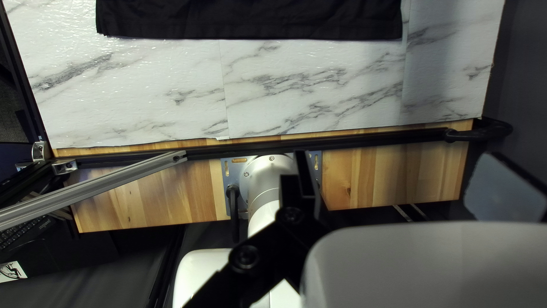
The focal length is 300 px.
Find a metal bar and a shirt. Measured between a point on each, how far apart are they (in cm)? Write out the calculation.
Metal bar: at (97, 188), depth ~ 42.6 cm
Shirt: at (251, 20), depth ~ 46.8 cm
Difference in the image plane ~ 33.6 cm
Depth difference = 46.8 - 42.6 = 4.2 cm
Total distance = sqrt(difference in the image plane**2 + depth difference**2) = sqrt(33.6**2 + 4.2**2) = 33.9 cm
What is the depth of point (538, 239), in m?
0.075
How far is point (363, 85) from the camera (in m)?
0.516
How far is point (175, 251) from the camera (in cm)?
103.5
